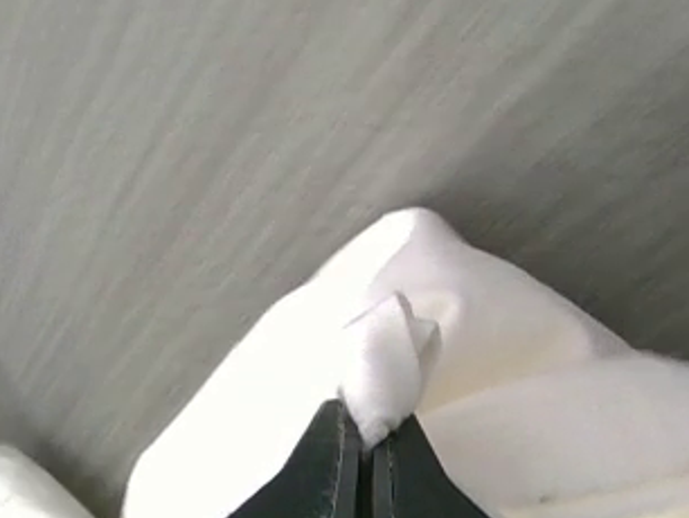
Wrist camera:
the surface at column 34, row 156 distance to camera:
42.1 centimeters
depth difference (the surface at column 435, row 170 farther than the cloth at column 388, row 363):
12.3 centimeters
real distance the surface at column 435, row 170 to the surface at column 100, row 100:
17.3 centimeters
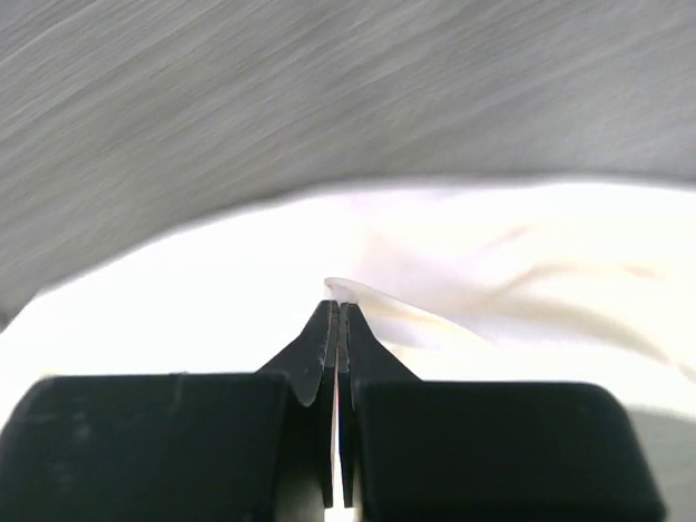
the large cream-white cloth t-shirt at column 188, row 327 distance to camera:
25.6 centimeters
real distance the large cream-white cloth t-shirt at column 188, row 327 to the surface at column 656, row 268:
24.5 centimeters
